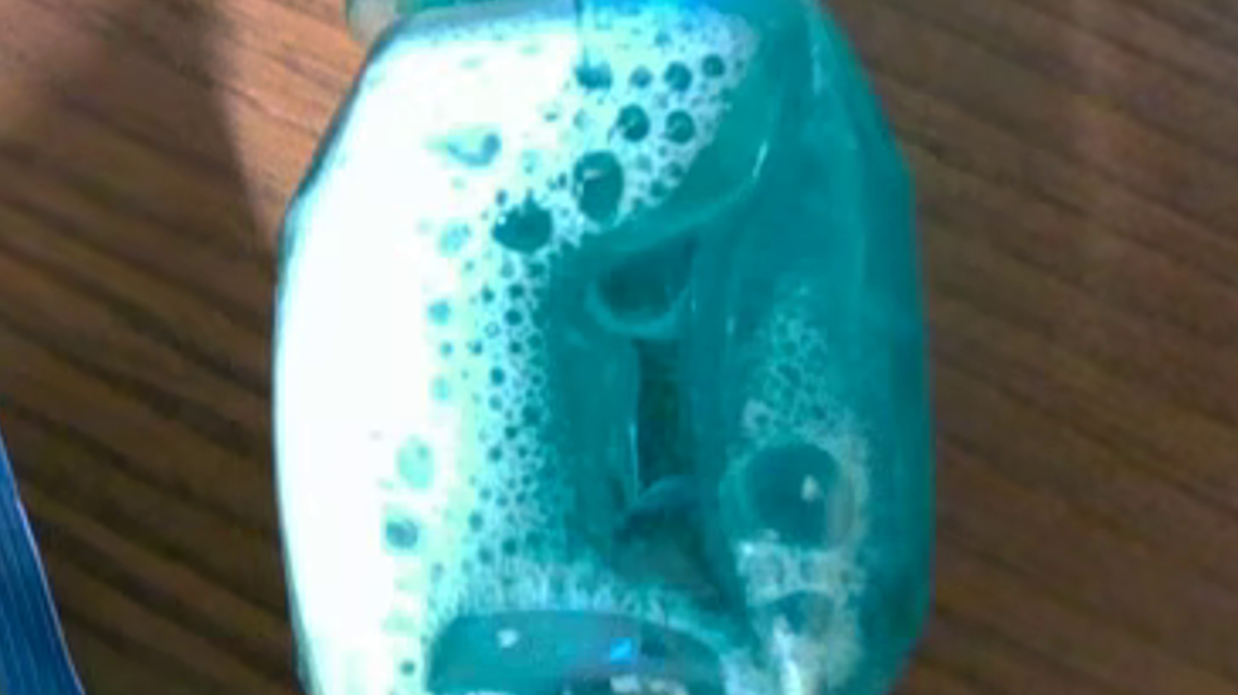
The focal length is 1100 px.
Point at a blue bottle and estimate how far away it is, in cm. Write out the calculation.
Location: (612, 489)
Edges: (280, 501), (934, 476)
Size in pixels = sqrt((934 - 280)^2 + (501 - 476)^2) = 654 px
Actual size: about 4.3 cm
Distance from the camera = focal length * actual size / size in pixels = 1100 * 4.3 / 654 = 7.2 cm
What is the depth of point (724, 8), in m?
0.069
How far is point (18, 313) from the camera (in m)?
0.118
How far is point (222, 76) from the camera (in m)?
0.116
